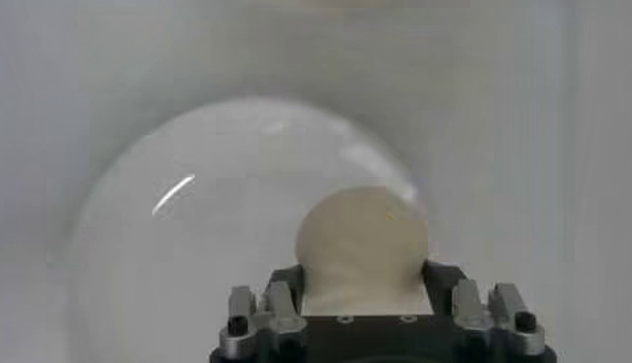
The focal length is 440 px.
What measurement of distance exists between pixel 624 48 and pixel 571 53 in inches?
3.35

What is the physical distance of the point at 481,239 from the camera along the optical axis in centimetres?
45.6

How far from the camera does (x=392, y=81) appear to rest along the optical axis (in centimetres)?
43.3

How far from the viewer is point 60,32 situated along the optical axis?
36.1 centimetres

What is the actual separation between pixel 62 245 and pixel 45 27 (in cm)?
17.4

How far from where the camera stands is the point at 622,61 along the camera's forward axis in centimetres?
50.8

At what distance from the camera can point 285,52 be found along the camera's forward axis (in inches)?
15.99

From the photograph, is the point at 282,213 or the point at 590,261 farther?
the point at 590,261

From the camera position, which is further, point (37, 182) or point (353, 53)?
point (353, 53)

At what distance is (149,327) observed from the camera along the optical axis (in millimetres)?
370

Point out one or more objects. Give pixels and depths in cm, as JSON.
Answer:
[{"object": "plate", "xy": [171, 255], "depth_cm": 37.4}]

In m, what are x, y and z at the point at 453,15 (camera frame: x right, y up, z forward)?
(0.147, 0.177, 0.452)

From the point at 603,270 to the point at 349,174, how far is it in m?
0.346

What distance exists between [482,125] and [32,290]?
0.438m

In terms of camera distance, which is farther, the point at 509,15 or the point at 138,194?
the point at 509,15

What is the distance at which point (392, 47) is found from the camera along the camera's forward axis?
0.434 m

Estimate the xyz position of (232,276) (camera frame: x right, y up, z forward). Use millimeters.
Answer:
(-72, -82, 387)

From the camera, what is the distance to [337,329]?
6.22 inches
